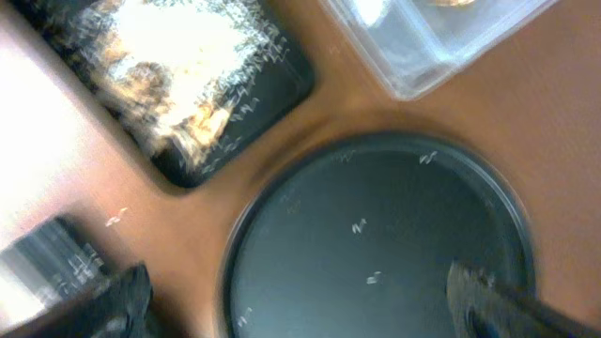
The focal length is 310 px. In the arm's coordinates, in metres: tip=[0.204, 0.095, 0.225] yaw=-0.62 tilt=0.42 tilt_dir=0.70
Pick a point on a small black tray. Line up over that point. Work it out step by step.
Small black tray: at (272, 94)
Where the gripper would land: (277, 190)
Offset right in the image ≈ -0.006 m
Offset up in the image ≈ 0.101 m
Image right, in the arm's axes = (cos(yaw), sin(yaw)) = (cos(-0.62), sin(-0.62)) = (0.814, -0.581)
Image up, in the arm's axes = (-sin(yaw), cos(yaw)) = (0.581, 0.814)
Move = offset right · image right + offset up · image up = -0.006 · (0.814, -0.581) + 0.101 · (0.581, 0.814) = (0.054, 0.086) m
New position = tip + move = (0.204, 0.095) + (0.054, 0.086) = (0.258, 0.181) m
Distance to move = √(0.054² + 0.086²) = 0.102 m
Lined up before the move (within 0.02 m)? 0.102 ≥ 0.02, so no
